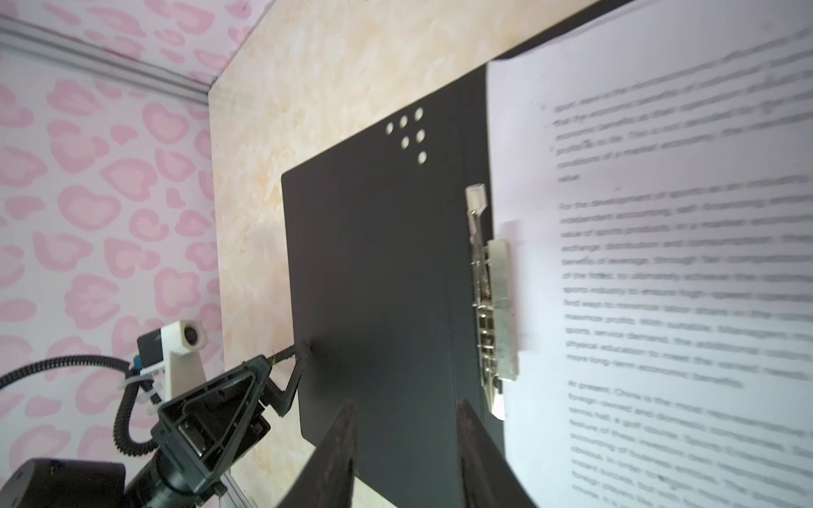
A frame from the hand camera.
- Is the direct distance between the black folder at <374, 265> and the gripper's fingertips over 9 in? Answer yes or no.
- no
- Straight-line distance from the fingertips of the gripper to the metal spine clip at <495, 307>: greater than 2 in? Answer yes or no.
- yes
